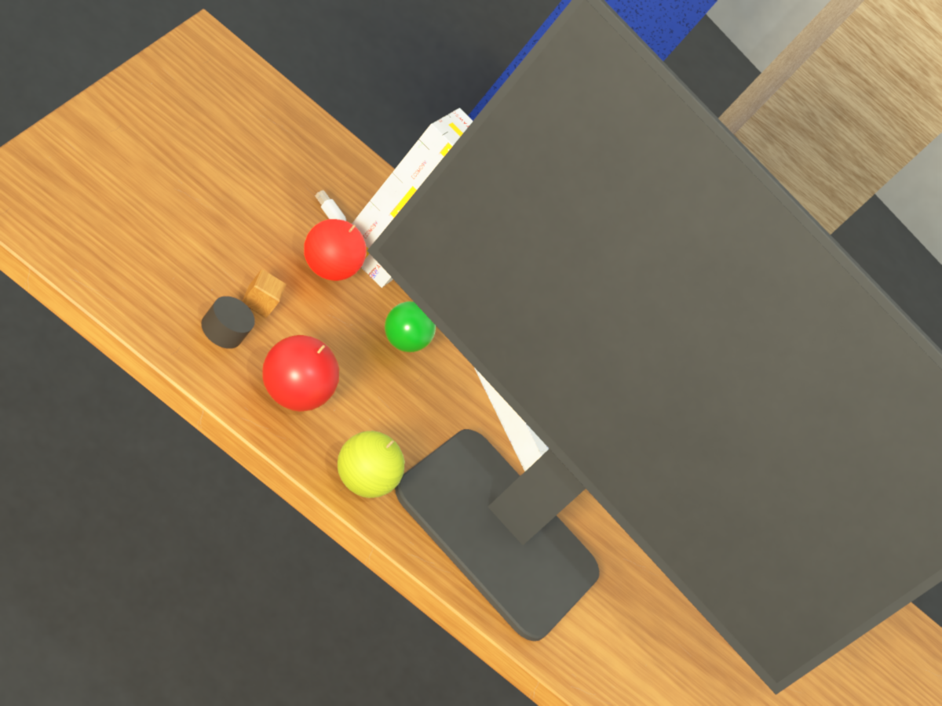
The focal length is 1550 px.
Tell me which of the ball @ [409, 328] and the monitor @ [667, 363] sits nearer to the lens. Answer in a sentence. In the depth comparison of the ball @ [409, 328] and the monitor @ [667, 363], the closer one is the monitor.
How far does the camera sit from the cube @ [264, 293]? Tell me briefly. Measured from the camera, the cube @ [264, 293] is 1.61 m away.
Please report the distance between the lens and the cap @ [228, 322]. Answer in a sentence. From the viewpoint of this photo, the cap @ [228, 322] is 1.56 m away.
how far away is the surface at [557, 661] from the camera in this shot
Answer in a sentence. Judging by eye, the surface at [557, 661] is 1.57 m from the camera.
